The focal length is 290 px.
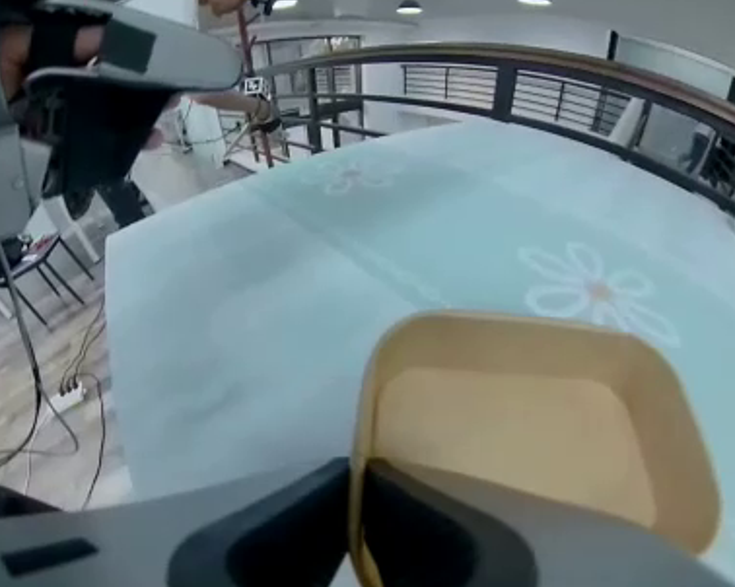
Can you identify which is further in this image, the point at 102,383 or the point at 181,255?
the point at 102,383

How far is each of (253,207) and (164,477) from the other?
1.102 ft

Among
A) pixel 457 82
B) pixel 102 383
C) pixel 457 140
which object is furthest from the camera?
pixel 457 82

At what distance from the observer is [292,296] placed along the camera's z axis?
0.233 m

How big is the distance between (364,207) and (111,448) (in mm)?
1244

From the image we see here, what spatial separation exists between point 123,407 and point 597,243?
46.4 centimetres

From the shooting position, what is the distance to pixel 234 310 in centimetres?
22.4

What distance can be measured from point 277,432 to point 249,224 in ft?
0.873

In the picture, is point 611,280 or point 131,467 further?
point 611,280

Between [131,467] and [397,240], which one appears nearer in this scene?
[131,467]

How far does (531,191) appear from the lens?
38.7 cm

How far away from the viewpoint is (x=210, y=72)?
0.400 ft

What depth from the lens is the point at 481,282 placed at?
23.7 cm

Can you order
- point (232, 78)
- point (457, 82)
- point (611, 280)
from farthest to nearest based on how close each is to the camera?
point (457, 82) → point (611, 280) → point (232, 78)

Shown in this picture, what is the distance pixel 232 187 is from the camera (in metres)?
0.447

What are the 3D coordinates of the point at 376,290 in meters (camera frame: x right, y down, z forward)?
(0.007, -0.002, 0.234)

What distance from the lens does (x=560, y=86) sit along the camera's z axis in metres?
4.640

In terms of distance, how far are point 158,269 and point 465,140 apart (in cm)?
63.0

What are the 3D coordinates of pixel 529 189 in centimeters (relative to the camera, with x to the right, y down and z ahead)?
(23.8, -15.5, 39.3)

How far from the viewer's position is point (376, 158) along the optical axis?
505 millimetres

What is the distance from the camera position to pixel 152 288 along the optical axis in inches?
9.97

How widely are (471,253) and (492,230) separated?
0.059 m

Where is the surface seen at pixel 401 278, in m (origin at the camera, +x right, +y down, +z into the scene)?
(0.028, -0.012, 0.244)
